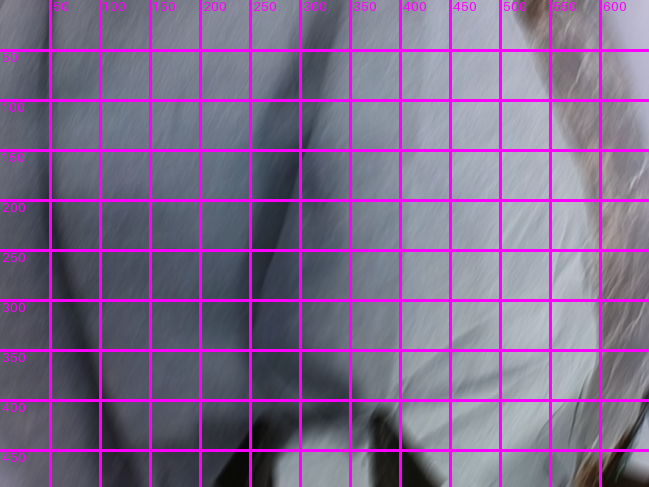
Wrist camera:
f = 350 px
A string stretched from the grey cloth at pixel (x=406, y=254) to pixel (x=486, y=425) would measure 103 mm.
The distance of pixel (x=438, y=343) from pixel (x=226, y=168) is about 97 mm.
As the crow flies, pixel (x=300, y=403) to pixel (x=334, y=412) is 11 mm.
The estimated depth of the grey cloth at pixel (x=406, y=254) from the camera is 113 mm.
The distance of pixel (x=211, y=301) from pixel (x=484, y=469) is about 165 mm.
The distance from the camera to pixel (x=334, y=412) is 102 mm.
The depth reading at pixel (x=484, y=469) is 144 mm.
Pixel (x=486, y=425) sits 139 mm from the camera.
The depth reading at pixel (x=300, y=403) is 101 mm.
